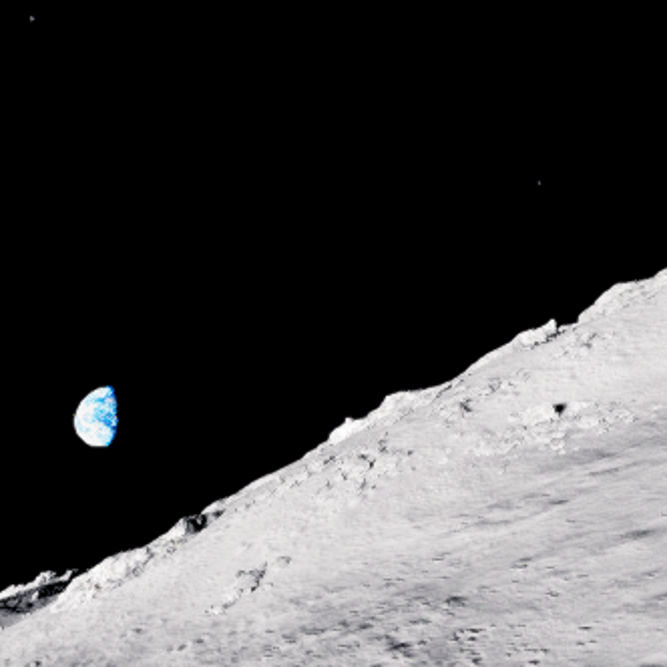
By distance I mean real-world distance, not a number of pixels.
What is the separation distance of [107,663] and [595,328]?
1757 inches

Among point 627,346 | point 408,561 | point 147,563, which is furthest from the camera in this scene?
point 147,563

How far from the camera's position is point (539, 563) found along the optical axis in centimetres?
2103

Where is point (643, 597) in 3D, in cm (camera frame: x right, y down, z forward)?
(804, 689, 1536)

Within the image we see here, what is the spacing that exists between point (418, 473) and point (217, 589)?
1432cm

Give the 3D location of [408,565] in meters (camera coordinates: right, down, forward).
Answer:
(3.63, 10.78, 29.17)

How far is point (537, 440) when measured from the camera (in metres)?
39.0

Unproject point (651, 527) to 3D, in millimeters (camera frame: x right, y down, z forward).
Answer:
(10427, 6399, 19413)

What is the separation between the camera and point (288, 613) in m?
31.4

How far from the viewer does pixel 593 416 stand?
38.3 meters

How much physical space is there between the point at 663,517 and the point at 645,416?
57.8 feet

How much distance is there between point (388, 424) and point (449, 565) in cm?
3194

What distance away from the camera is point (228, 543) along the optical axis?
1962 inches

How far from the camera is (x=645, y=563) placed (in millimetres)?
17100

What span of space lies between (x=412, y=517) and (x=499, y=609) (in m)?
18.1

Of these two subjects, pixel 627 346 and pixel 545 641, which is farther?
pixel 627 346

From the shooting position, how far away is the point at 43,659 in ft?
144

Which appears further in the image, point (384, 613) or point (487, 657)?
point (384, 613)

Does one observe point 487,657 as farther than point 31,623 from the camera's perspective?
No

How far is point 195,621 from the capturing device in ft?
123

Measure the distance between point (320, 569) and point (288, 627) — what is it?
300 inches

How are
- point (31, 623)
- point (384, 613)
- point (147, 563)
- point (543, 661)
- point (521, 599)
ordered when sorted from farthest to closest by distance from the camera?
point (31, 623) > point (147, 563) > point (384, 613) > point (521, 599) > point (543, 661)

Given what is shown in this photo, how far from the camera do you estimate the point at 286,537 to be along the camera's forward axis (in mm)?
43928
